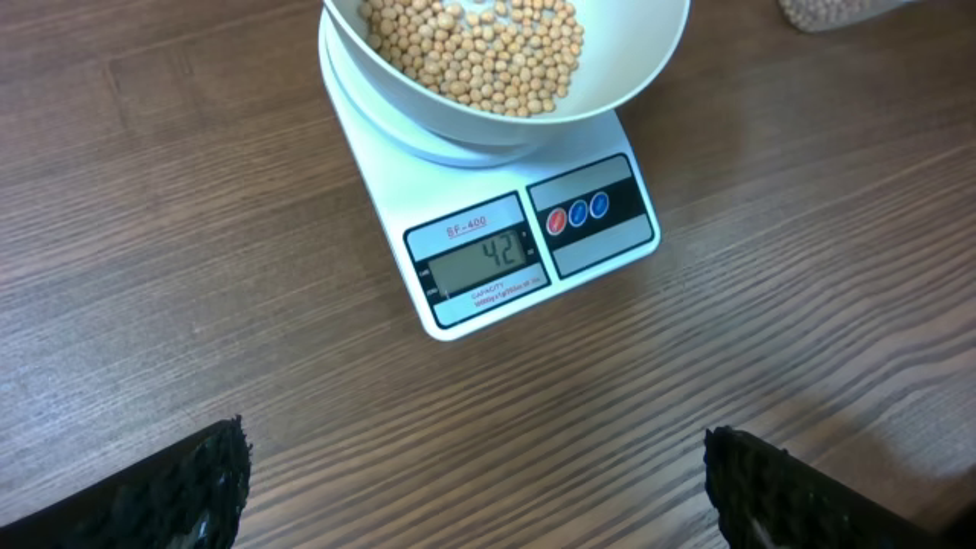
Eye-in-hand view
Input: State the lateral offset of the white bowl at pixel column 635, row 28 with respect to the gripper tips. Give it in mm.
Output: Right 72 mm.
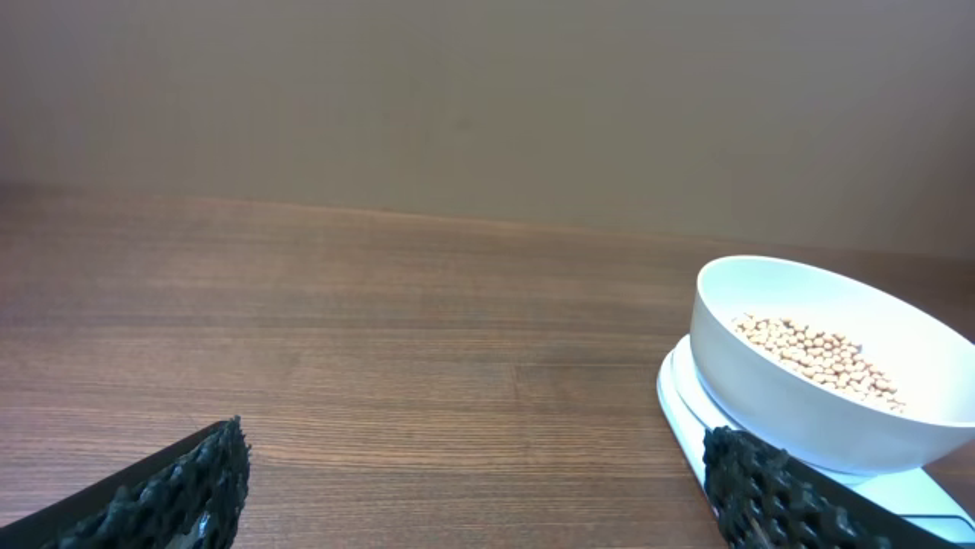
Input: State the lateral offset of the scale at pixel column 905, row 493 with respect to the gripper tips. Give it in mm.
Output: Right 250 mm.
